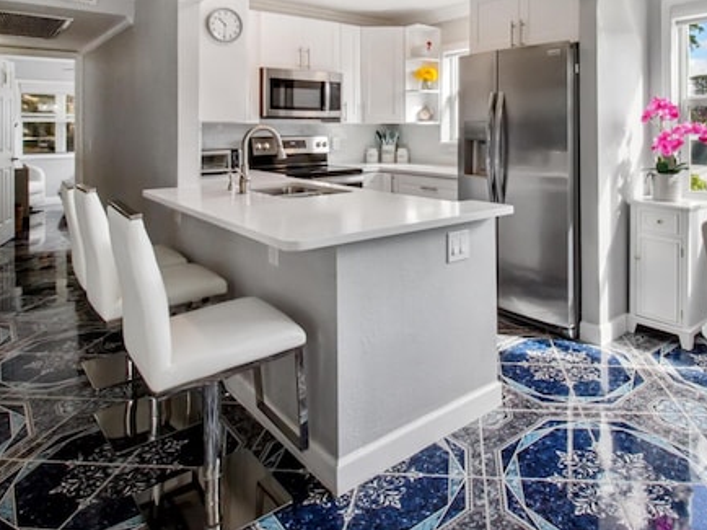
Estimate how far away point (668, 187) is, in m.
3.408
